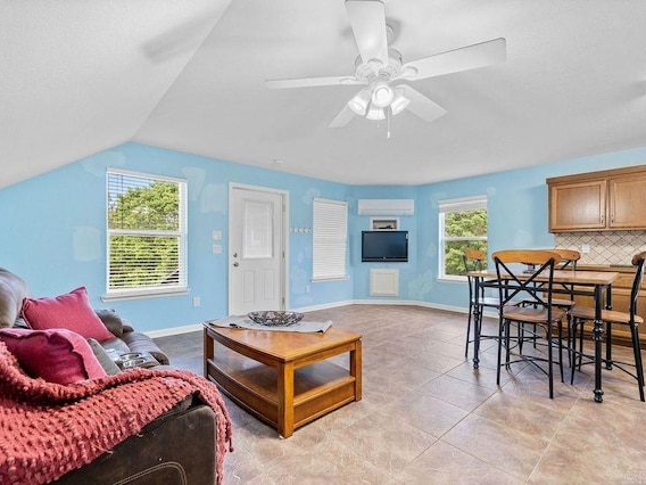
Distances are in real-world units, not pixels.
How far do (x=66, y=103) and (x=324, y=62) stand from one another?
5.29 ft

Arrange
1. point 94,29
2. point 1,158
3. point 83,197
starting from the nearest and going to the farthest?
point 94,29 < point 1,158 < point 83,197

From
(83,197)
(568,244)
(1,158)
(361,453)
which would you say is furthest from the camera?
(568,244)

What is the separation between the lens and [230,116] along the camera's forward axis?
311cm

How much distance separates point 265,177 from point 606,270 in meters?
4.51

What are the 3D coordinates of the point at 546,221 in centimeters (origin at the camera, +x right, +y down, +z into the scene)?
(318, -30, 456)

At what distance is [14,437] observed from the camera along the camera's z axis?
745mm

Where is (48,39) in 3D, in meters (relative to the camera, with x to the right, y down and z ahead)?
(-1.08, -0.80, 1.32)

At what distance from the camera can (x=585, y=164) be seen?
4.24 metres

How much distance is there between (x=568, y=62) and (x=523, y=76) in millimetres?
260

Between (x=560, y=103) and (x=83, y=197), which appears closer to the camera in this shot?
(x=560, y=103)

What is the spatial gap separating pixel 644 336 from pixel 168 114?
528cm

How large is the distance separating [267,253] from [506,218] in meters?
3.76

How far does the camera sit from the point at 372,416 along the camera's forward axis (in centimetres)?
212

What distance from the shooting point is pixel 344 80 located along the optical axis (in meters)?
1.95

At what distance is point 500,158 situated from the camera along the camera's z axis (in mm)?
4372

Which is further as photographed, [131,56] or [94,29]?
[131,56]

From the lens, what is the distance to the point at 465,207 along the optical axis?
5.59 metres

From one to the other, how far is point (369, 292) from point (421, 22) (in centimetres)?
509

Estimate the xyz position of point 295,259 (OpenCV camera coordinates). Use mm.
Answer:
(-457, 277, 5512)

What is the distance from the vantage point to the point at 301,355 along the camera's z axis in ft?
6.35

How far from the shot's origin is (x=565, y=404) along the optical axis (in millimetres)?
2221

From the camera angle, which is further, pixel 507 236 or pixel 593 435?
pixel 507 236
